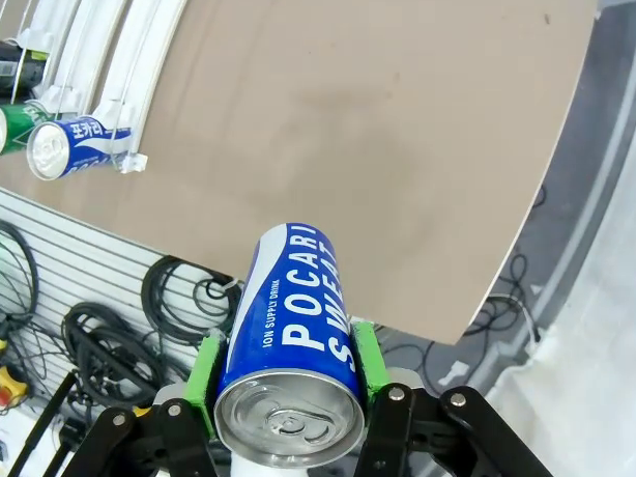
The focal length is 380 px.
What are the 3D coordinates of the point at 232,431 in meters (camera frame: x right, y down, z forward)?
(-0.028, 0.063, 0.110)

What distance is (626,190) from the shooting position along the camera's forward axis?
4.039 ft

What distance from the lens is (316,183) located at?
1.378 feet

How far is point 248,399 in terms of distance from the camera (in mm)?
106

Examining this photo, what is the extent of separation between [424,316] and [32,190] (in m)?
0.563

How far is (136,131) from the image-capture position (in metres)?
0.384

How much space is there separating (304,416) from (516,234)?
430 mm

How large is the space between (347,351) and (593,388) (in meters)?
1.413

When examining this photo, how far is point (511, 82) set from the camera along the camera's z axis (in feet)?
1.261

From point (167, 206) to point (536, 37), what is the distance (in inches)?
19.74

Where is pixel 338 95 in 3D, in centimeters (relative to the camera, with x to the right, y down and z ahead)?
(2.2, -15.5, 39.1)

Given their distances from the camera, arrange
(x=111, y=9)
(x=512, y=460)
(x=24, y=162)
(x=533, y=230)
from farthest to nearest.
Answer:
(x=533, y=230) → (x=24, y=162) → (x=111, y=9) → (x=512, y=460)

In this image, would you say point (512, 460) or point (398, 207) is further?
point (398, 207)

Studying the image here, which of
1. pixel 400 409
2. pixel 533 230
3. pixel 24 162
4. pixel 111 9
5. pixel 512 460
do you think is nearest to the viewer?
pixel 512 460

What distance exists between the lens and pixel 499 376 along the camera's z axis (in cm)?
161.9

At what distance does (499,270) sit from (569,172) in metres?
1.212

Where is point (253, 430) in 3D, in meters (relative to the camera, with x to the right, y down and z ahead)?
(-0.021, 0.062, 0.110)

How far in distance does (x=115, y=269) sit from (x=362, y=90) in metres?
0.504

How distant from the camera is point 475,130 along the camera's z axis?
403 millimetres

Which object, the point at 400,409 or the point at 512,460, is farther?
the point at 400,409

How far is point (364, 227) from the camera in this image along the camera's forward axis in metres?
0.437

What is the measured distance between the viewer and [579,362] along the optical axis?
117.3 cm

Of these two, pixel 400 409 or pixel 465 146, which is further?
pixel 465 146
